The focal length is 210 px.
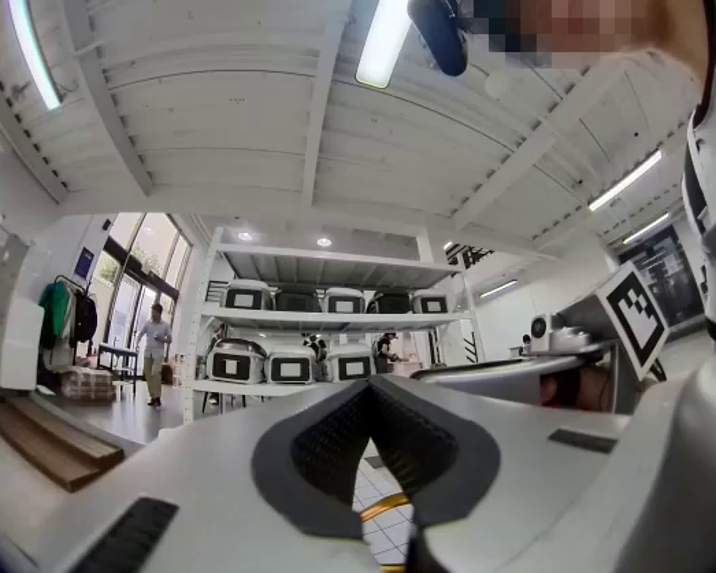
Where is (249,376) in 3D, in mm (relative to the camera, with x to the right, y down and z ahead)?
(-602, 504, 1031)

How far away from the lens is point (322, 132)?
1434 mm

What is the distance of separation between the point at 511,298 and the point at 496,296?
0.46 meters

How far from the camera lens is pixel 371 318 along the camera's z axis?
130.2cm

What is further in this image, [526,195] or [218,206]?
[526,195]

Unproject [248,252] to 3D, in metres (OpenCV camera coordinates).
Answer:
(-0.698, -0.212, 1.219)

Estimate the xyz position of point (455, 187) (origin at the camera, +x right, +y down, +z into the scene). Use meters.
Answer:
(1.088, -1.109, 2.052)

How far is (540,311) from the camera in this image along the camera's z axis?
149.01 inches

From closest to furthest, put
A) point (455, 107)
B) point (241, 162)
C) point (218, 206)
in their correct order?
point (455, 107)
point (241, 162)
point (218, 206)

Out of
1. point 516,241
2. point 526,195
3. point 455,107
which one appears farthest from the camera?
point 516,241

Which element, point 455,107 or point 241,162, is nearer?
point 455,107

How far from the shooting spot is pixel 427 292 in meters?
1.59

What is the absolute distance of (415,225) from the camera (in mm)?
2354

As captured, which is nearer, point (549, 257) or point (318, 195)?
point (318, 195)

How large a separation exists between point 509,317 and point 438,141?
4775mm

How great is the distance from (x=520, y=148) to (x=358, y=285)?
2100mm

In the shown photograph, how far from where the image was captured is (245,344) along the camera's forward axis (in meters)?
1.10

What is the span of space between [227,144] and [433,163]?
6.224ft

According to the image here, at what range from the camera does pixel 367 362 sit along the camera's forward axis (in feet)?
4.36

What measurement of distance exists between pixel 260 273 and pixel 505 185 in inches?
98.43

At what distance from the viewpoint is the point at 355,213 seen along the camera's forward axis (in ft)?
7.12

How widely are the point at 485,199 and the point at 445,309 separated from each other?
143.8 cm

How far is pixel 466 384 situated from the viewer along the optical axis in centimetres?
10.3
